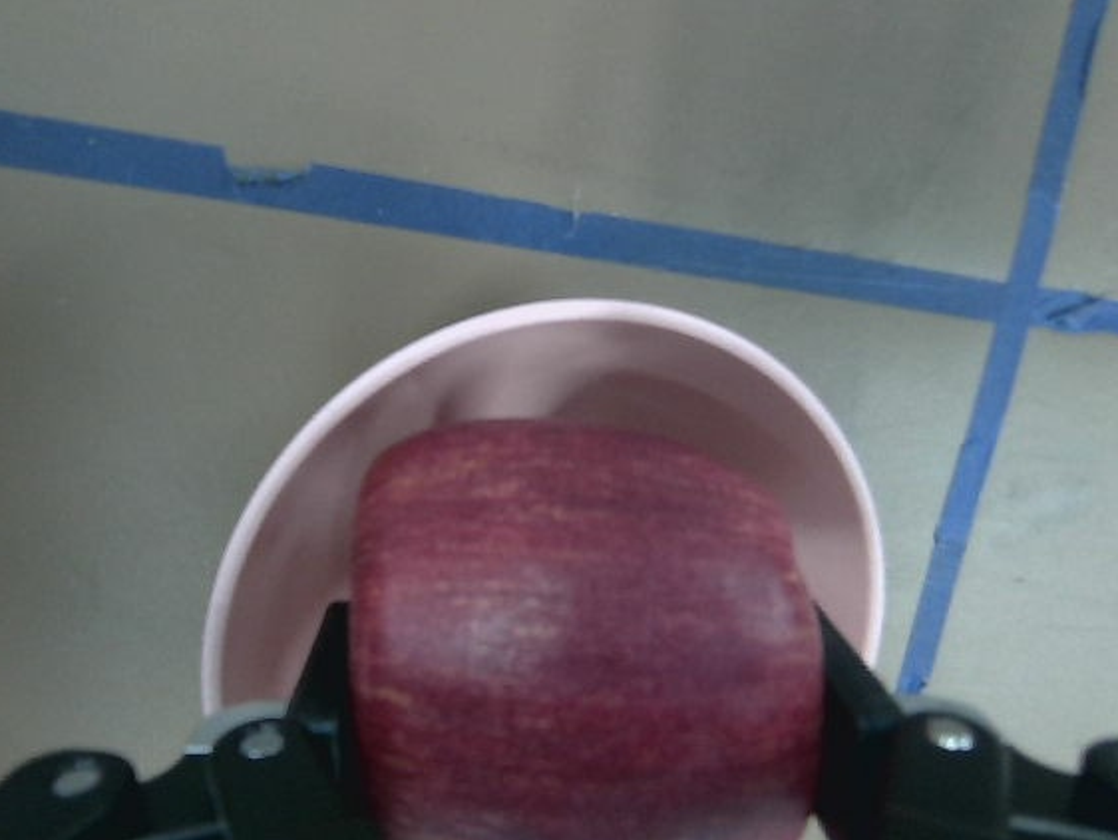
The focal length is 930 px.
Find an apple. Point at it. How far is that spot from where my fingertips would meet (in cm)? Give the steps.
Where the fingertips would meet: pixel (570, 650), depth ≈ 15.9 cm
Apple: pixel (587, 651), depth ≈ 12.2 cm
Forward = object depth − fingertip depth = 12.2 − 15.9 = -3.7 cm
Right of the fingertips ≈ 0.0 cm
Down from the fingertips ≈ -0.9 cm
Distance = √(forward² + right² + down²) = √((-3.7)² + 0.0² + (-0.9)²) = 3.8 cm
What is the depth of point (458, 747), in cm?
11.9
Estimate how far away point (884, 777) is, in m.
0.11
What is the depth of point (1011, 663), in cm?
26.0
